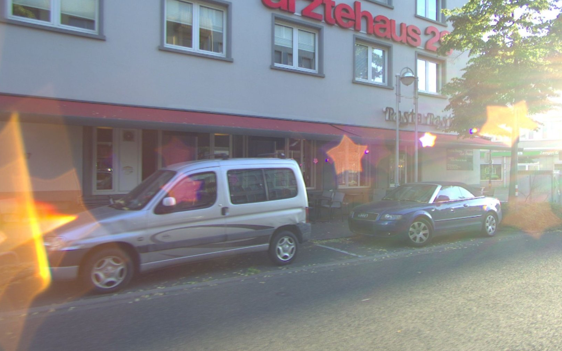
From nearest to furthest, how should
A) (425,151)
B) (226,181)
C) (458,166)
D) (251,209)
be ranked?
(226,181) → (251,209) → (425,151) → (458,166)

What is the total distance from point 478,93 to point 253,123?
7818mm

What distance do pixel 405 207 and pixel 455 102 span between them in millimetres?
7189

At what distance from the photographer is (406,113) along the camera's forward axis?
1381 centimetres

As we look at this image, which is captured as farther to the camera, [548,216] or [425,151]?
[425,151]

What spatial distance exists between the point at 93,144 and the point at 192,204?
497 centimetres

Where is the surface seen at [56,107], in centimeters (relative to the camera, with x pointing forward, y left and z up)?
(684, 450, 131)

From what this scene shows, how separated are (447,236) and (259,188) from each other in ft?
17.0

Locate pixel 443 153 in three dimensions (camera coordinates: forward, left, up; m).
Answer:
(15.08, -7.20, 0.94)

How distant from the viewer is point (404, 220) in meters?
7.20

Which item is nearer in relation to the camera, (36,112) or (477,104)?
(36,112)

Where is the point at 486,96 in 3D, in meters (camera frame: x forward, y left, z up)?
(11.01, -6.70, 2.48)

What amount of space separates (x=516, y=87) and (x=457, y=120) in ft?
6.74

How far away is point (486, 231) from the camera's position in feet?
28.2

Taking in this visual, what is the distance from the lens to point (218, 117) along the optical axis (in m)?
8.96

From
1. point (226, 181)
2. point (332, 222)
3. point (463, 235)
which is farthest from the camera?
point (332, 222)

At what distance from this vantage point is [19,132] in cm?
762

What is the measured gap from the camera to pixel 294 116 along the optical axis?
10938 mm

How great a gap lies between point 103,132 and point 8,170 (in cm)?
561

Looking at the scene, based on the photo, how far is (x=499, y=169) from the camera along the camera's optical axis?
37041mm

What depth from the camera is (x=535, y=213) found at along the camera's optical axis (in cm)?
985

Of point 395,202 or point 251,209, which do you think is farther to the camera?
point 395,202

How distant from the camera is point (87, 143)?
828 cm
